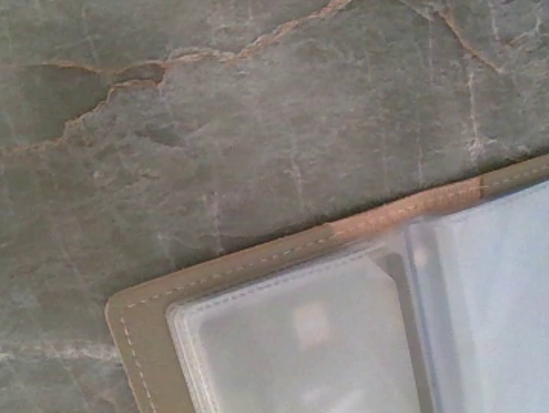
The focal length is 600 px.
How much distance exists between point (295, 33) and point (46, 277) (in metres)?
0.081

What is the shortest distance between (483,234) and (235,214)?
0.064 metres

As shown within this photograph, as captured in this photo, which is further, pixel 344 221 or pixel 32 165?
pixel 344 221

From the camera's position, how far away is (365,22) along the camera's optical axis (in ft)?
0.484

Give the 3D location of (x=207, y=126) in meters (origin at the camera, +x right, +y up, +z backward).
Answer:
(-0.016, 0.018, -0.142)

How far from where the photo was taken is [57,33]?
0.130 meters

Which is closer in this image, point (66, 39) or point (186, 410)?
point (66, 39)

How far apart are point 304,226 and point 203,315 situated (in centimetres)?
3.4

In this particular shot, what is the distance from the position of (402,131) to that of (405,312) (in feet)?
0.161

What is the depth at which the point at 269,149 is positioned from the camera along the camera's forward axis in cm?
14.7

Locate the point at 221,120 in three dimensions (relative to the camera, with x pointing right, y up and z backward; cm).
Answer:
(-1.2, 2.0, -14.3)

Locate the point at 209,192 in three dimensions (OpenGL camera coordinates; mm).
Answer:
(-16, 3, -145)

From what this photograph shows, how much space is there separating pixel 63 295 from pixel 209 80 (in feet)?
0.198

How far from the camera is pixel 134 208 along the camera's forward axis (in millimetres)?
141

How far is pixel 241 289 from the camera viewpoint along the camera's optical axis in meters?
0.148

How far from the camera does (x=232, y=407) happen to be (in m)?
0.152

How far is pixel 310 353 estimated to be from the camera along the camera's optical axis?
15.9cm

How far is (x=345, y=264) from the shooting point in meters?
0.156

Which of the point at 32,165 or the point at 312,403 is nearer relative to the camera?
the point at 32,165

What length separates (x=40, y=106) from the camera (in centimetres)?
13.1

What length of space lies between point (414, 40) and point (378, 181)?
0.036 m
